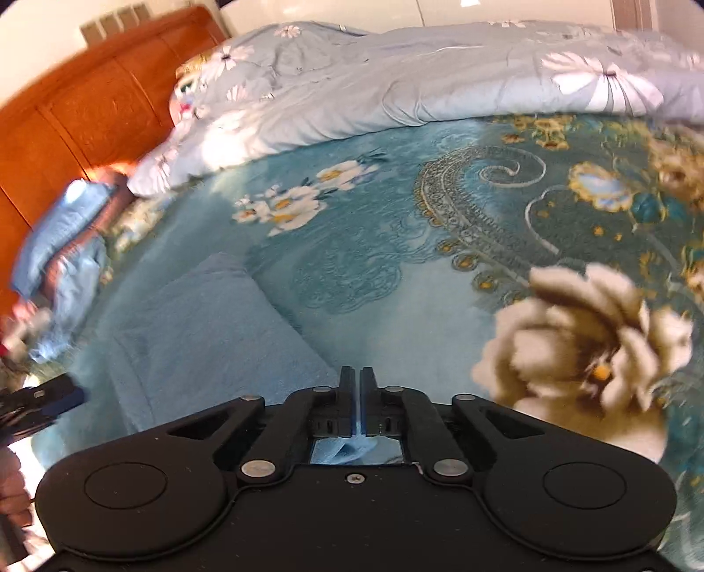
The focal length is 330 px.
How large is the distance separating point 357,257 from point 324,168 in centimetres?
22.0

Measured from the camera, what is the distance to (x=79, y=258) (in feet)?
1.924

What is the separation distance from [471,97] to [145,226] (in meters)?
0.696

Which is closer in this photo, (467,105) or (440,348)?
(440,348)

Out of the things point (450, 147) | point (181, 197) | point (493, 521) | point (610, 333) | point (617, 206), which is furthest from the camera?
point (181, 197)

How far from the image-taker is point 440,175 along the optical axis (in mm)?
347

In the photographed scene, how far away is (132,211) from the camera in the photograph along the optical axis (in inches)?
28.56

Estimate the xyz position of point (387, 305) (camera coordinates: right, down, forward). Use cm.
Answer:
(2.3, 0.9, 25.6)

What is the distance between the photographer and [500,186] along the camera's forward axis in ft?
0.989

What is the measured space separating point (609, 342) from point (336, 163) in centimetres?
41.6

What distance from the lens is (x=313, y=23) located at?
1102 mm

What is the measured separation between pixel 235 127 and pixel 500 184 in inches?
21.68

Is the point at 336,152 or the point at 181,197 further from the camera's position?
the point at 181,197

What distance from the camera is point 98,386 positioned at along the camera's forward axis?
1.043 feet

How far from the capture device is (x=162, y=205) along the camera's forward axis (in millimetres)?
655

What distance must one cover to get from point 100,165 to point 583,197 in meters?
1.246

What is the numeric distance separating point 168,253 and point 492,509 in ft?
1.805

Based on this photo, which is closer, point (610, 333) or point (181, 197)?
point (610, 333)

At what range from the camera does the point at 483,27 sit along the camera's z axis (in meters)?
0.797

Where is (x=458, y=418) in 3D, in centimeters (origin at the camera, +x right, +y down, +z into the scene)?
(2.7, 3.4, 8.2)

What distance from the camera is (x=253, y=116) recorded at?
0.615 meters

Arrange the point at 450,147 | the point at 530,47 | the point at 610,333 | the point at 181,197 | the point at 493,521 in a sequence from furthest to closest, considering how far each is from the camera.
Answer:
1. the point at 181,197
2. the point at 530,47
3. the point at 450,147
4. the point at 610,333
5. the point at 493,521

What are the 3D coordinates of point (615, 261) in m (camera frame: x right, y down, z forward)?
(0.204, -0.026, 0.200)
